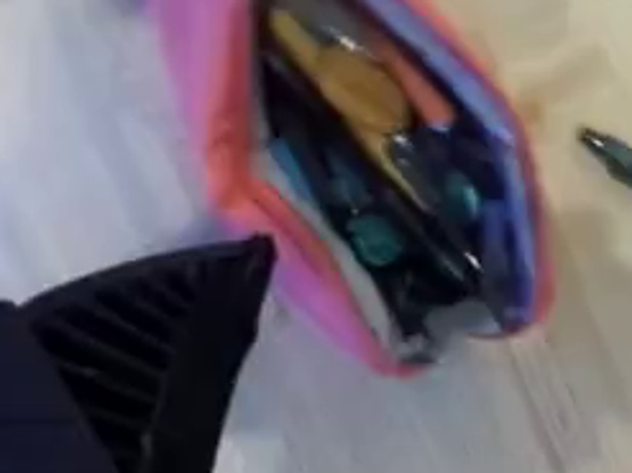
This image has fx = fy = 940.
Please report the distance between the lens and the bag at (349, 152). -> 35.6 centimetres
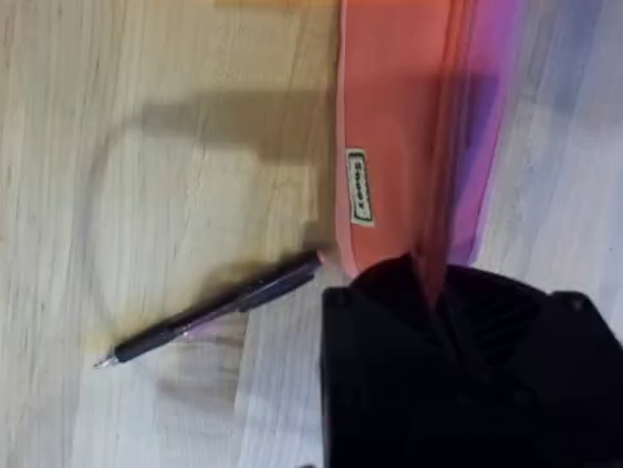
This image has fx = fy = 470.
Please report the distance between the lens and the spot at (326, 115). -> 26.3 centimetres
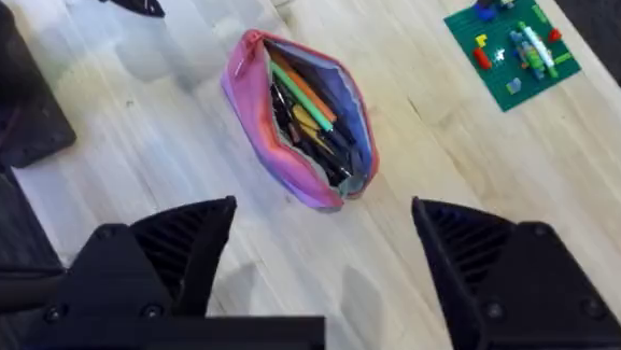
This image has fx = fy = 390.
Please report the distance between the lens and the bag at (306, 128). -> 45.5 centimetres
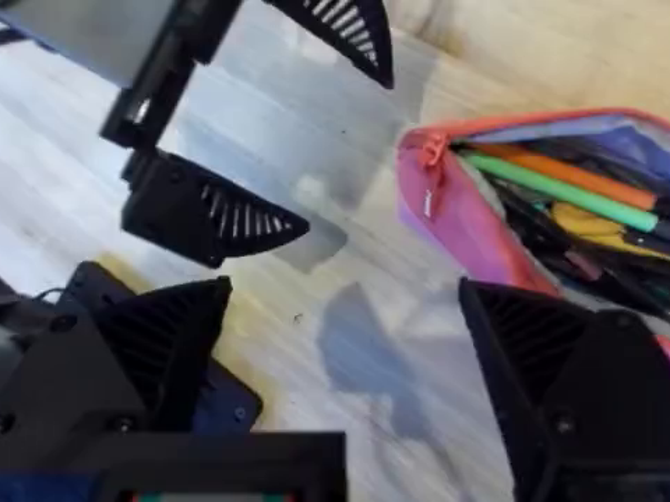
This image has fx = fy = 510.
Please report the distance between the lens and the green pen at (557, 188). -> 29.1 centimetres
